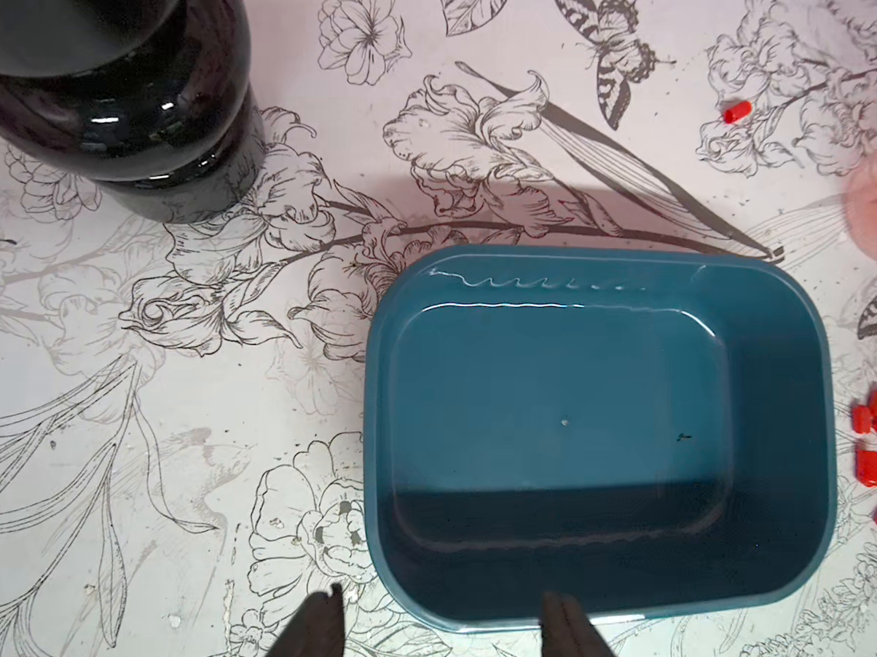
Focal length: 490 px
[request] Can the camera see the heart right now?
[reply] no
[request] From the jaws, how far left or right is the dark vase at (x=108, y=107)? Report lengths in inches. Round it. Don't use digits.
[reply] left: five inches
